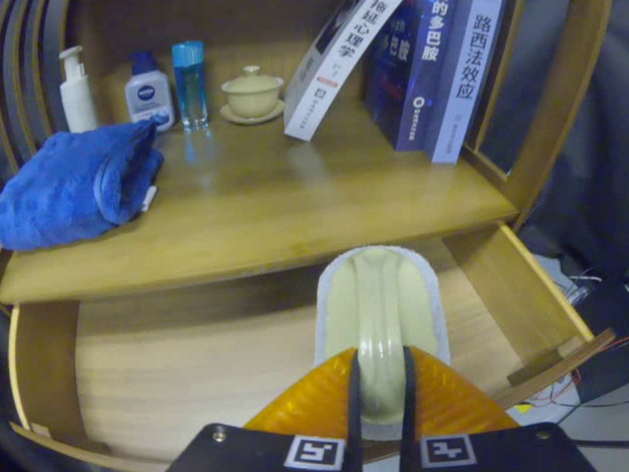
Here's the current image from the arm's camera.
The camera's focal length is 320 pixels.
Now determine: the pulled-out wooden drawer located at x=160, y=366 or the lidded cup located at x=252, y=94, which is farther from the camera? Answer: lidded cup
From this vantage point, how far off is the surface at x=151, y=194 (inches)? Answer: 11.4
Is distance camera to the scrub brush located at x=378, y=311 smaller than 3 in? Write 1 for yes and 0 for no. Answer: 0
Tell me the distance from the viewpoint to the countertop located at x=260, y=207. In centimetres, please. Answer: 28.2
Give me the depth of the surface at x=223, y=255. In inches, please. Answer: 9.5
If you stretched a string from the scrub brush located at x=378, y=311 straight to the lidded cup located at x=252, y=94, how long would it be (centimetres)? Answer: 33.9
